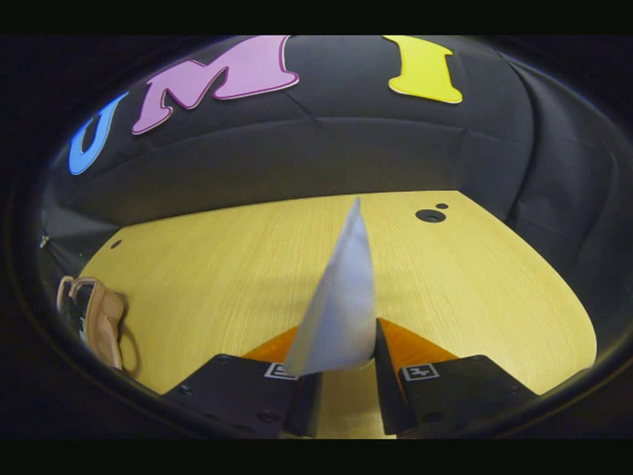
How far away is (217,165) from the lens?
0.402 m

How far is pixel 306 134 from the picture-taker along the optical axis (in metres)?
0.357

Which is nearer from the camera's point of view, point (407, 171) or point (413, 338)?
point (413, 338)

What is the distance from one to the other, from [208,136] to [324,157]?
28.8cm

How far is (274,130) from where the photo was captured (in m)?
0.346

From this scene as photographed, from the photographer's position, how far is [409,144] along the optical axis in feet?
1.187

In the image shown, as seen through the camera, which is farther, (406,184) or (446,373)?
(406,184)

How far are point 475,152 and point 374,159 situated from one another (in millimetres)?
294

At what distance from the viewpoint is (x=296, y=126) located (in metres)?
0.343

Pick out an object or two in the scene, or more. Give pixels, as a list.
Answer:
- white tube (340, 297)

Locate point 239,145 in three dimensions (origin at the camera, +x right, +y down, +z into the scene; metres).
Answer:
(-0.180, -0.233, 0.366)

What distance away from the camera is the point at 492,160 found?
34.3 cm

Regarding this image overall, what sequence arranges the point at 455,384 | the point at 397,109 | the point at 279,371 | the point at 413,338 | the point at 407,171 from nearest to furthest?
the point at 455,384 < the point at 279,371 < the point at 413,338 < the point at 397,109 < the point at 407,171

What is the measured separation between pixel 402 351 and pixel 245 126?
468mm

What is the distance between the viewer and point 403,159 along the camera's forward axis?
1.288 ft

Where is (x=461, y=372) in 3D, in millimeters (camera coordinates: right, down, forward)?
(59, 65, 46)

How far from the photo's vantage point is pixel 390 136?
0.352 m
